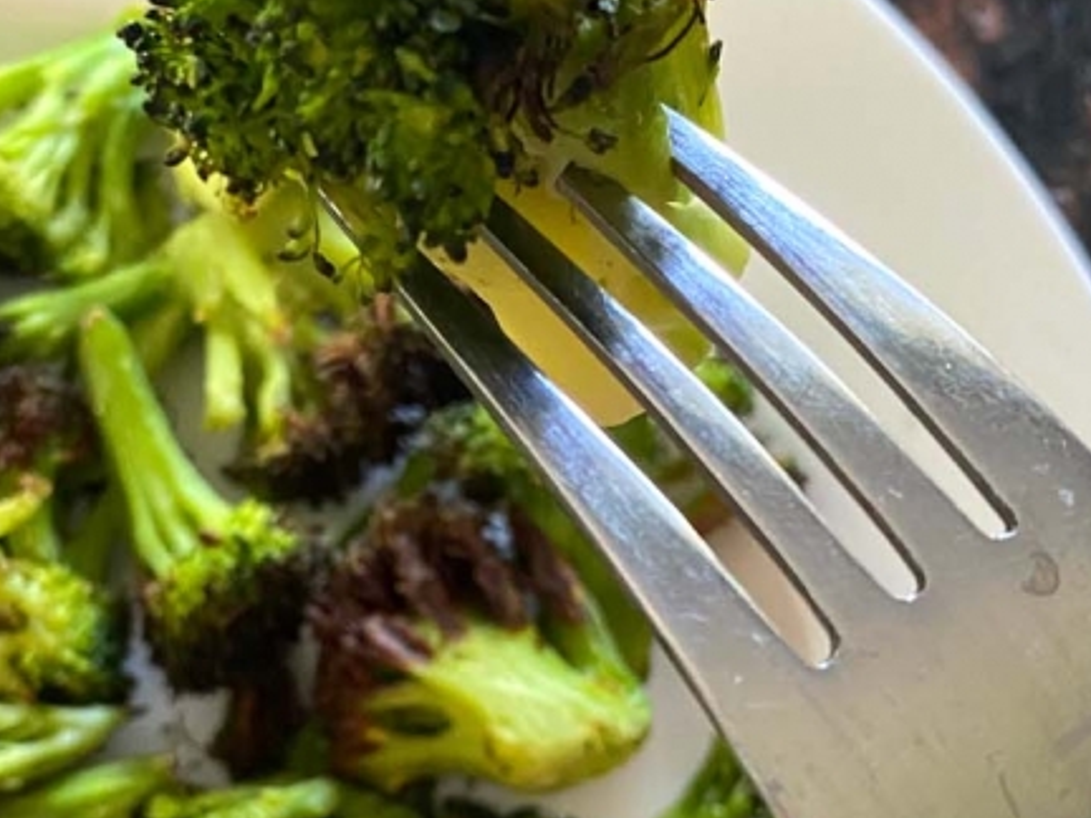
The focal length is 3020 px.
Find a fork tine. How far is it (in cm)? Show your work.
Position in the image: (617, 506)
Endpoints: (410, 266), (784, 708)
Size in pixels = √((784 − 410)² + (708 − 266)²) = 579 px
True size ≈ 3.7 cm
Depth = focal length × true size ÷ size in pixels = 3020 × 3.7 ÷ 579 = 19.3 cm
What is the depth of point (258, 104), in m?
0.182
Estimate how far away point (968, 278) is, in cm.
25.1
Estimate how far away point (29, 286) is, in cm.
27.2
